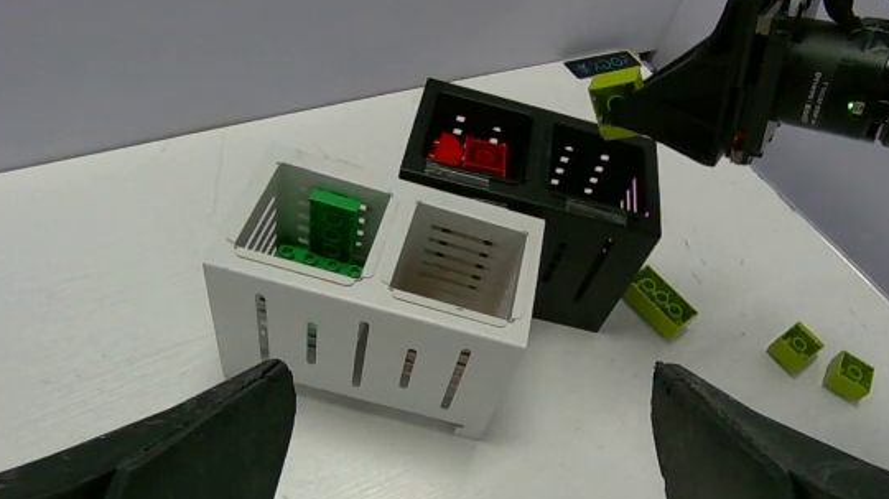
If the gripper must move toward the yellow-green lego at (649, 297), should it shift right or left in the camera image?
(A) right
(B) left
A
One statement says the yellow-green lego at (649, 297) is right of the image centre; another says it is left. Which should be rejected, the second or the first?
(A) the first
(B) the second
B
